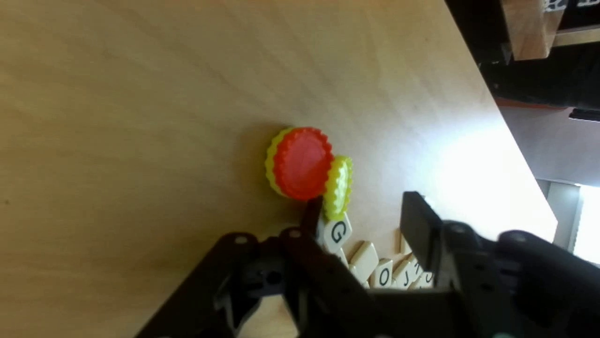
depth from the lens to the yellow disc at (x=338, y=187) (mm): 148
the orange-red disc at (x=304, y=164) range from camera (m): 0.142
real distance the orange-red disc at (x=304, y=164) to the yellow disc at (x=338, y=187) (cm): 1.9
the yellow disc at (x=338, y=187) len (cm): 3.0
